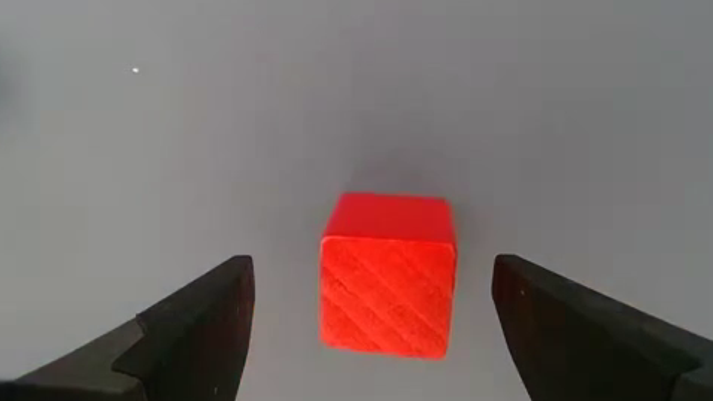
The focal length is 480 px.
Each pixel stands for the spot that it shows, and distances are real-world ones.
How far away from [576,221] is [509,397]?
59 millimetres

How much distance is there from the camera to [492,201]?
135 mm

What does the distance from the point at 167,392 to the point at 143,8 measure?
0.105 meters

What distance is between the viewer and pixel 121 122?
136mm

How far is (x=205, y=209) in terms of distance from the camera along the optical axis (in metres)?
0.142

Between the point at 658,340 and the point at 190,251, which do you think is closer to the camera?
the point at 658,340

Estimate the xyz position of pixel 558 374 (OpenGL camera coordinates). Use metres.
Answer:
(0.033, -0.029, -0.082)

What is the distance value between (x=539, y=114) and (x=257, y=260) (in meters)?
0.089

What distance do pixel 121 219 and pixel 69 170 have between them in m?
0.022

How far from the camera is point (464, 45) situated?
0.123 meters

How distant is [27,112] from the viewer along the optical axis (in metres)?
0.138

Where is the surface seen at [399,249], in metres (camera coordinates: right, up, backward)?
(0.010, -0.011, -0.113)

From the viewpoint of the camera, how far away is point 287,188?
0.454 feet

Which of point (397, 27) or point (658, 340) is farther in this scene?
point (397, 27)

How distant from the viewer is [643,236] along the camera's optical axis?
13.5cm

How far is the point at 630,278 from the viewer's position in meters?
0.138

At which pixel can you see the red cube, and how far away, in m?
(390, 273), 0.115 m

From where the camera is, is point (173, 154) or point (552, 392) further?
point (173, 154)
